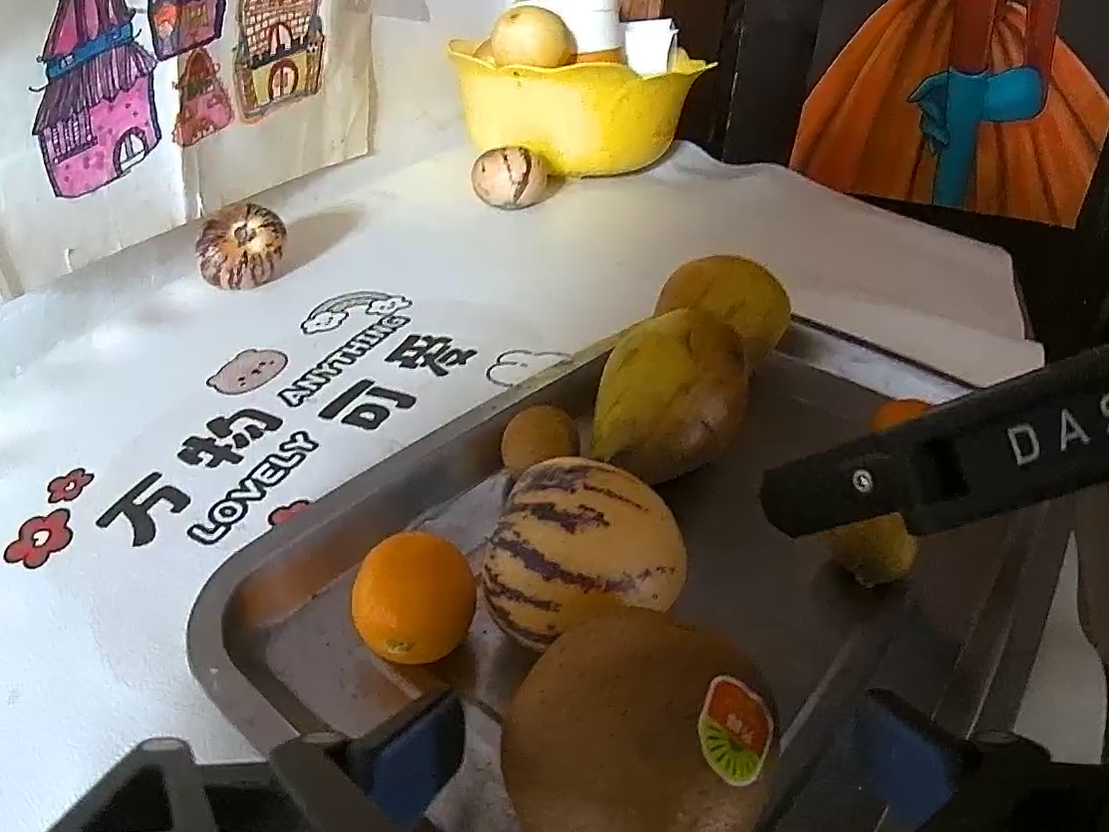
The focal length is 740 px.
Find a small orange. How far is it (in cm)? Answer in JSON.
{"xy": [415, 583], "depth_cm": 17.9}
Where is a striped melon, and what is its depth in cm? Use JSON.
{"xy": [582, 537], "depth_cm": 17.3}
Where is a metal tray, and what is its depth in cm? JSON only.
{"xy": [278, 655], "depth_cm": 18.6}
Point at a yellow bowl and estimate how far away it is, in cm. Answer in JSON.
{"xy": [599, 120], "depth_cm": 47.7}
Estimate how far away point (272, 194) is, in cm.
41.5
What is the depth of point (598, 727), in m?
0.133
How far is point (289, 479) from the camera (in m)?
0.243
